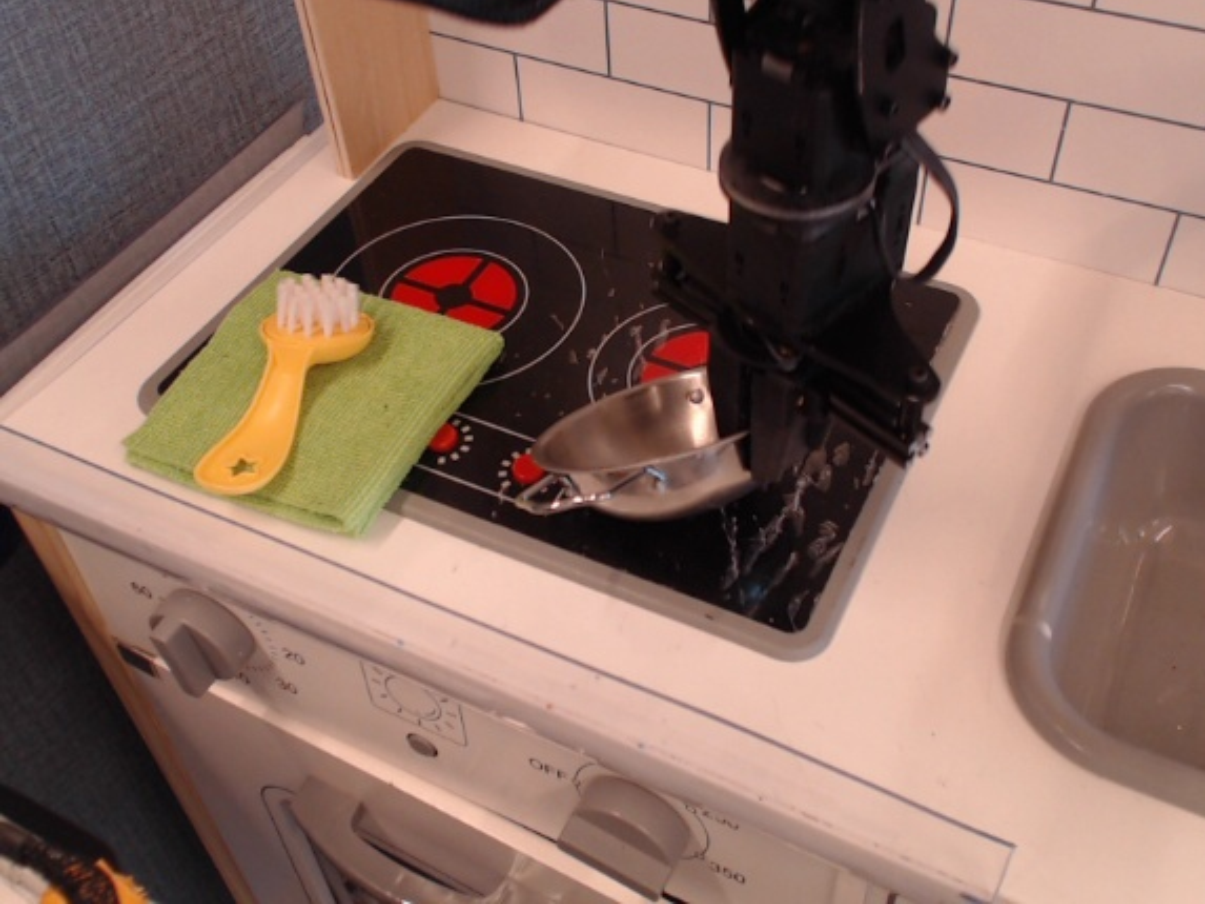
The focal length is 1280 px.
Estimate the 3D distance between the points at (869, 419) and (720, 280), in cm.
6.6
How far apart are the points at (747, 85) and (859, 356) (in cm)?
7.9
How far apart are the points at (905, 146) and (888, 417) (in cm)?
7.3
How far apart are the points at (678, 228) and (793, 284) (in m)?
0.053
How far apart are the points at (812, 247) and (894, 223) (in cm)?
3.6
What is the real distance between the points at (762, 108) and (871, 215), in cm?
4.9
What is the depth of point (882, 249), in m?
0.358
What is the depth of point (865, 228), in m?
0.345
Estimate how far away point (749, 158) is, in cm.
32.7
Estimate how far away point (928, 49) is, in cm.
30.5
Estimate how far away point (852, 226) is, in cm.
34.0
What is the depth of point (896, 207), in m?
0.351
